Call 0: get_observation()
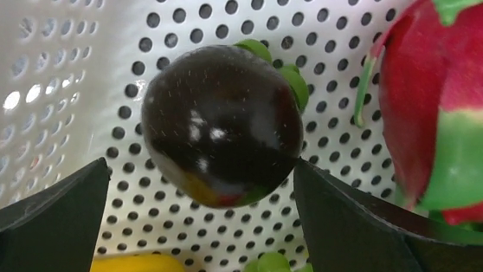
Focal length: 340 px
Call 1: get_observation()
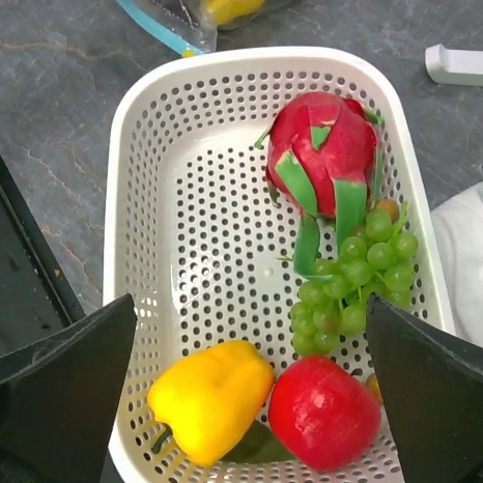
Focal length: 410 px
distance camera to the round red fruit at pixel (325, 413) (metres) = 0.274
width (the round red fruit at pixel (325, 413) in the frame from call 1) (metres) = 0.075
